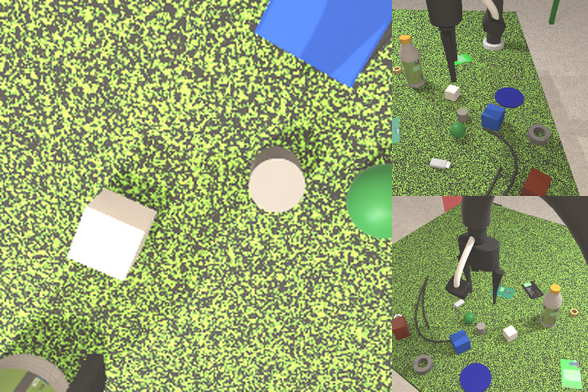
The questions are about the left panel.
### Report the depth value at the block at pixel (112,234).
roughly 0.25m

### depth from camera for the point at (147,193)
roughly 0.28m

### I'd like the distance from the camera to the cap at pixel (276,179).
roughly 0.23m

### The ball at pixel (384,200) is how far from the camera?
roughly 0.22m

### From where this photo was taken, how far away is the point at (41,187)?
roughly 0.29m

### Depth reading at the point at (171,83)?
roughly 0.26m

